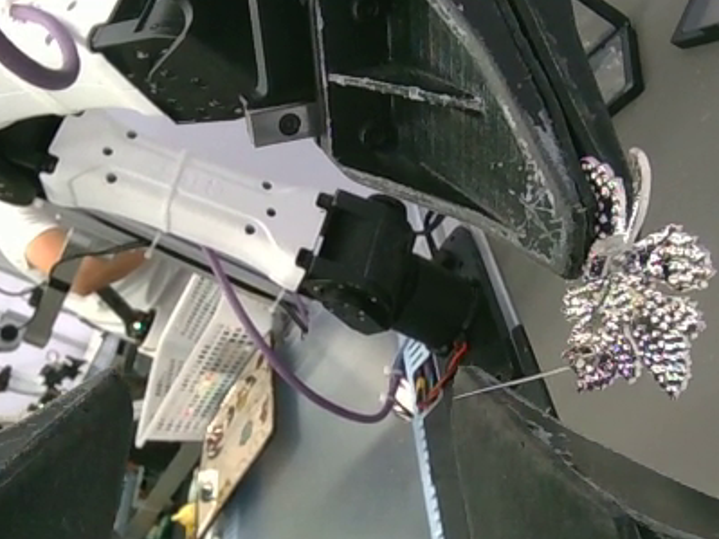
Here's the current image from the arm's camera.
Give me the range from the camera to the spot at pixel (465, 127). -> Relative to the camera, the spot at pixel (465, 127) sits at a depth of 14.8 cm.
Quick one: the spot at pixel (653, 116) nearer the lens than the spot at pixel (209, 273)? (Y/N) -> Y.
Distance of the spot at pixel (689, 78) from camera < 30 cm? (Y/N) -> N.
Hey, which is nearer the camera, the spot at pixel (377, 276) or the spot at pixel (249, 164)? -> Between the spot at pixel (377, 276) and the spot at pixel (249, 164), the lens is nearest to the spot at pixel (377, 276).
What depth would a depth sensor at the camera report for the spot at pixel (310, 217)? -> Measured from the camera, the spot at pixel (310, 217) is 49.8 cm away.
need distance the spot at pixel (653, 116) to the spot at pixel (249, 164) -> The 3D distance between the spot at pixel (653, 116) and the spot at pixel (249, 164) comes to 47.1 cm.
